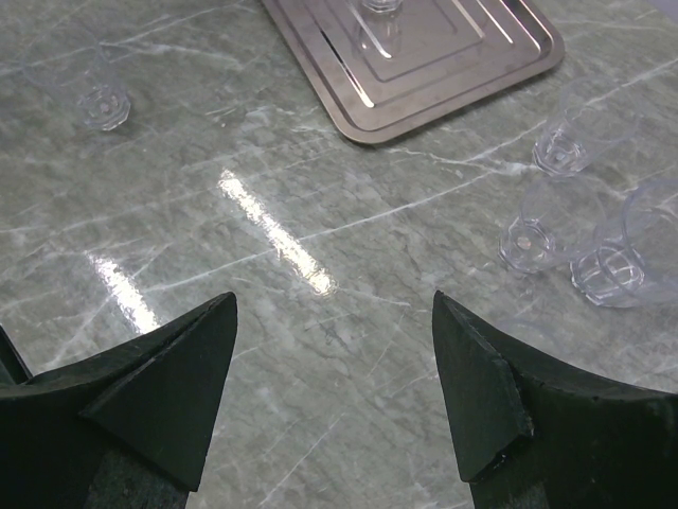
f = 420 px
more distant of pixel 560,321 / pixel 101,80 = pixel 101,80
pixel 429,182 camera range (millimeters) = 386
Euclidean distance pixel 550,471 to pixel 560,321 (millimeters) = 318
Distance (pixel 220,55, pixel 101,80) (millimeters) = 124
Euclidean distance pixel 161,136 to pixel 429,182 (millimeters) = 261
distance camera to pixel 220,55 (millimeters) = 433
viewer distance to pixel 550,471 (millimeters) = 65
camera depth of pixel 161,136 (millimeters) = 401
